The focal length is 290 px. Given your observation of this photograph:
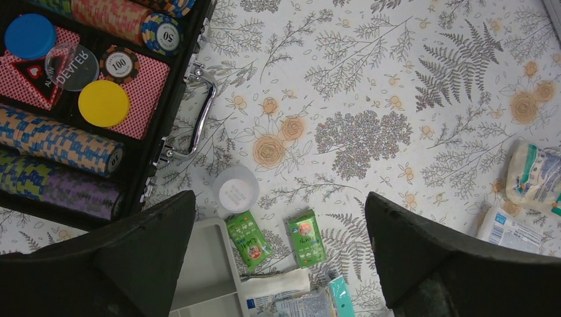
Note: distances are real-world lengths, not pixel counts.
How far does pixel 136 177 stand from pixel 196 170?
2.67 inches

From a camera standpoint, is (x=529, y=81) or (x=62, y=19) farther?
(x=529, y=81)

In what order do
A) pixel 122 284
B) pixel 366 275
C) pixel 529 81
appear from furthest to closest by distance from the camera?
pixel 529 81 → pixel 366 275 → pixel 122 284

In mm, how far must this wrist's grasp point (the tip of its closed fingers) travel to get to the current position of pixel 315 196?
217

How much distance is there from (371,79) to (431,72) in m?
0.086

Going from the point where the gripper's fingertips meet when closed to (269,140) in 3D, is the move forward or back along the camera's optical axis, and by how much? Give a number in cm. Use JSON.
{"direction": "forward", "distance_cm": 20.2}

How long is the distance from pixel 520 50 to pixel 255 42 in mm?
372

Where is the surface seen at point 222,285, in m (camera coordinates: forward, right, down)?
(0.338, -0.071, 0.148)

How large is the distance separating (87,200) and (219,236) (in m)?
0.144

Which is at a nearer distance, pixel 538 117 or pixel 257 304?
pixel 257 304

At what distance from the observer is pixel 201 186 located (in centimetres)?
34.1

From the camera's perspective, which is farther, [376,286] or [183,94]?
[376,286]

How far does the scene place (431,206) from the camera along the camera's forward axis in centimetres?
38.2

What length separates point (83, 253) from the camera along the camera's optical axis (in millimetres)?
68

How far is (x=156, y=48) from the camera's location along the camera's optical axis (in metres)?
0.302

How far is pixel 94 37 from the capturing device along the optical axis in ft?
1.021

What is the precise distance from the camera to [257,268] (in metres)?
0.351

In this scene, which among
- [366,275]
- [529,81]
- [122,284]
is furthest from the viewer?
[529,81]

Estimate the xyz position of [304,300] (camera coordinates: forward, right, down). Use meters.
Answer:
(0.352, 0.028, 0.174)

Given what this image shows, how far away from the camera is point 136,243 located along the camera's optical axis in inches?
3.56

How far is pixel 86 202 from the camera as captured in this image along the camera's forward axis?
28.2 cm

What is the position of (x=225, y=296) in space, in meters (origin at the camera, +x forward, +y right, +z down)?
(0.321, -0.064, 0.153)

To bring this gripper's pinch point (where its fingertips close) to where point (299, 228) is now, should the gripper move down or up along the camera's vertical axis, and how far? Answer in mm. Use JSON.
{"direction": "down", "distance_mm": 62}

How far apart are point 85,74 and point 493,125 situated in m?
0.514

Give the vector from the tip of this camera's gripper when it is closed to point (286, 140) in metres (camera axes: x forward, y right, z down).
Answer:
(0.205, 0.008, -0.045)

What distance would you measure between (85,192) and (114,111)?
0.088 meters

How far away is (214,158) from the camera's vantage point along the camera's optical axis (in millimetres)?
343
